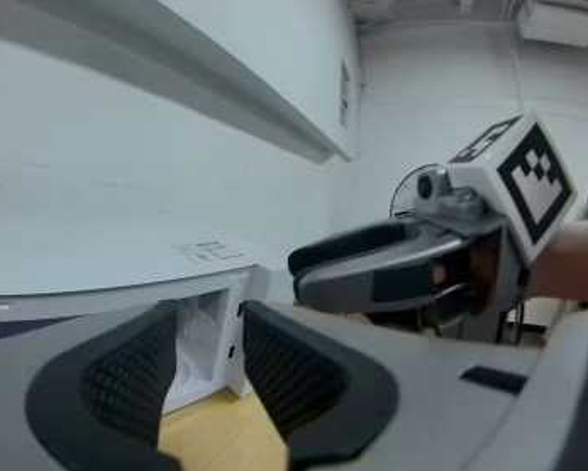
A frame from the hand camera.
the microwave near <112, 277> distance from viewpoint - 9.0in
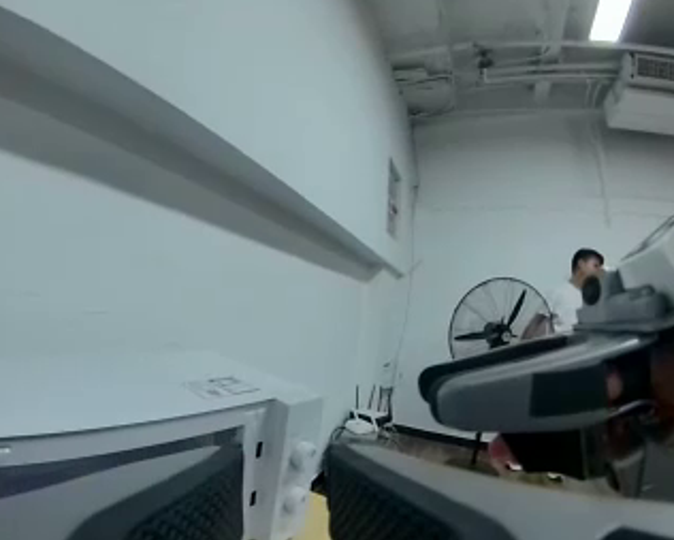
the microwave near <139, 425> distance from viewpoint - 10.2in
